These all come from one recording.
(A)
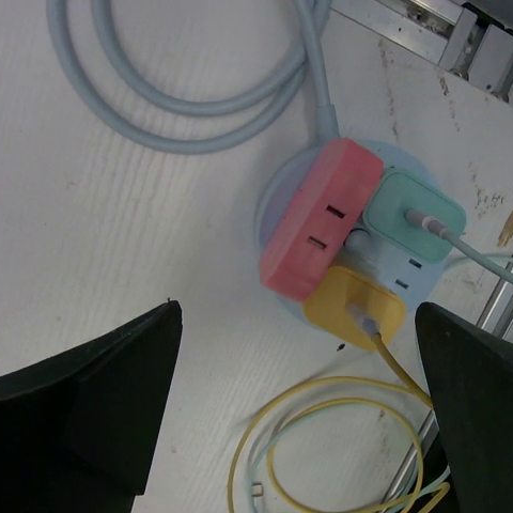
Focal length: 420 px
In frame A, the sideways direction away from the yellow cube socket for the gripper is left.
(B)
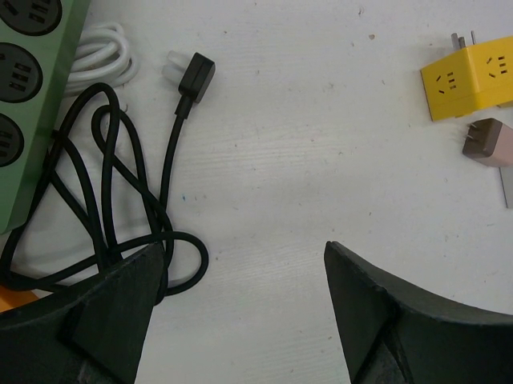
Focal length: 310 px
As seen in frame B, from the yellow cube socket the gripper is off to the left.
